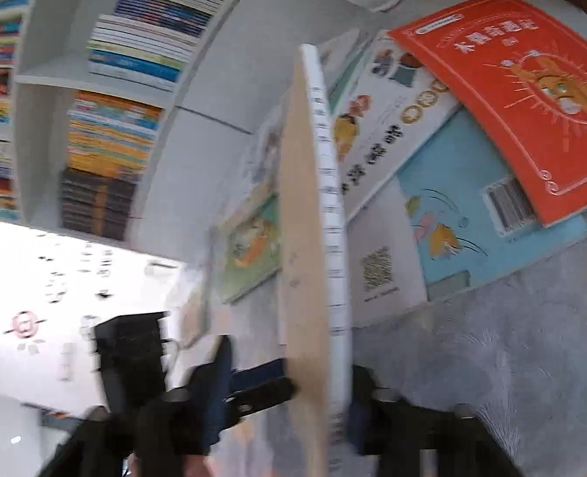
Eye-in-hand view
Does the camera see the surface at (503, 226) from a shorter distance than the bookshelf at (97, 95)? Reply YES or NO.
YES
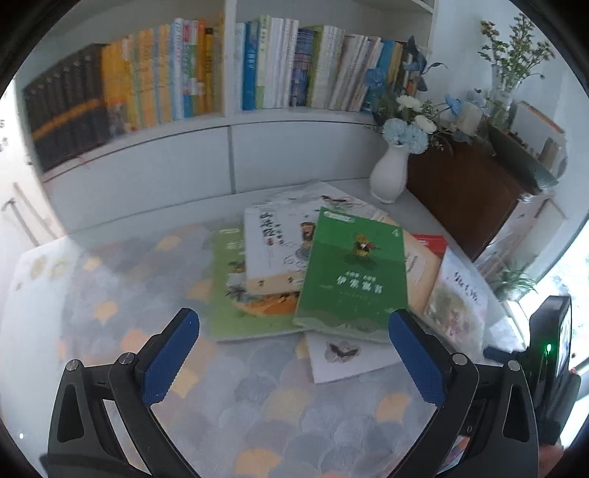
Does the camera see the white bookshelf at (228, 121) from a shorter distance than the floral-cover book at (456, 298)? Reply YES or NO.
NO
